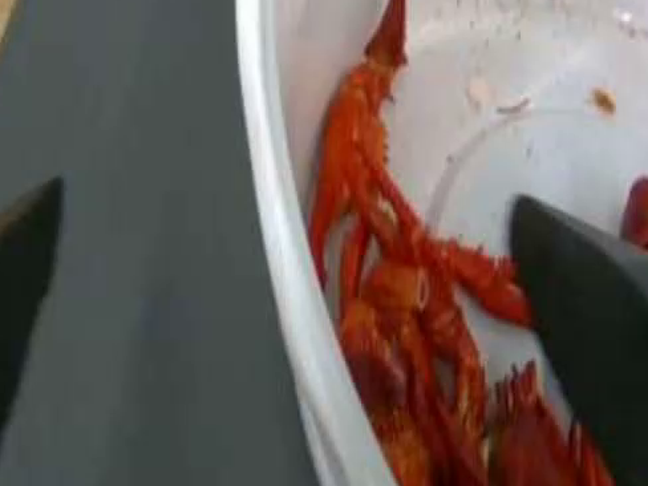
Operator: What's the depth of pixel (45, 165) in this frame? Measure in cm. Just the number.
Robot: 19.2
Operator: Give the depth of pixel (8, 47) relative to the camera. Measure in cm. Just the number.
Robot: 20.7
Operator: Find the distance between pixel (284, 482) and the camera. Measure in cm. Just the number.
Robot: 17.1
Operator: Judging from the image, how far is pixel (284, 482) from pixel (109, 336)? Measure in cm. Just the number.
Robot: 5.7
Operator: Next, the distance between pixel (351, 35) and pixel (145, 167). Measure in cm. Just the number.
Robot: 7.0
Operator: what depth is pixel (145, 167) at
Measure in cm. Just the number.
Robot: 19.7
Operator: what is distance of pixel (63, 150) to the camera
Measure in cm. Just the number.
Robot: 19.5
